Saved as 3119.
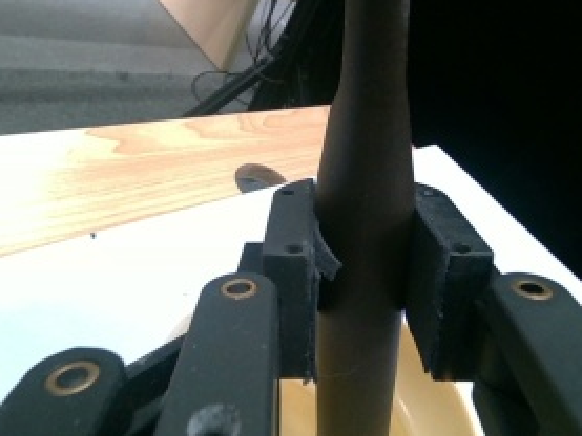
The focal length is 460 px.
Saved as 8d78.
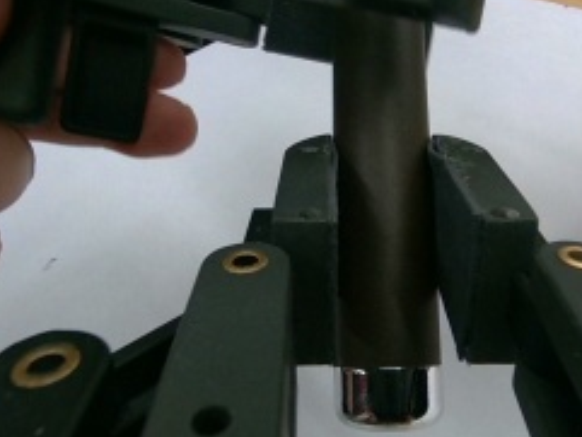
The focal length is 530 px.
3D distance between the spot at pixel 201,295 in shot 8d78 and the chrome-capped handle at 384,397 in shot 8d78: 42 millimeters
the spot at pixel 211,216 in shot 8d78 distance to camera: 272 millimeters
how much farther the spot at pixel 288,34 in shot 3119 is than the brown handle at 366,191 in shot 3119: 1319 millimeters
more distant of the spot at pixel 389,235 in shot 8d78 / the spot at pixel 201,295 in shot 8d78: the spot at pixel 389,235 in shot 8d78
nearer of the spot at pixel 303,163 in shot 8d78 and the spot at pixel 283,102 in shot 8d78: the spot at pixel 303,163 in shot 8d78
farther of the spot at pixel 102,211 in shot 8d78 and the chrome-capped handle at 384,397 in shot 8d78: the spot at pixel 102,211 in shot 8d78
